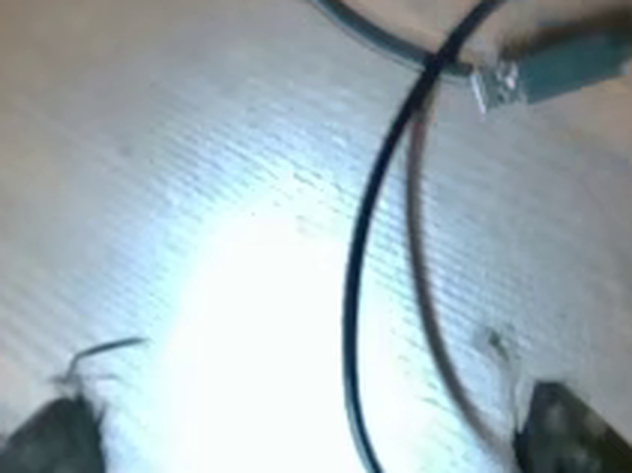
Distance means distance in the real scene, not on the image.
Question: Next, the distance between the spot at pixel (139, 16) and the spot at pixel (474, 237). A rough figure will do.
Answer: 132 mm

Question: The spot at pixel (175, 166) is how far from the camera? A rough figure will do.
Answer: 330 mm

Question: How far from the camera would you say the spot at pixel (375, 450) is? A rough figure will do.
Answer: 335 mm

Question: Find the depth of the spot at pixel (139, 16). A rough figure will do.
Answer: 319 mm

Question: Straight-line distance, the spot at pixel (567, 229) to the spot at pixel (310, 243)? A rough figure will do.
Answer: 82 mm

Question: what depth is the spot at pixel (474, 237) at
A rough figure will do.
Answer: 303 mm

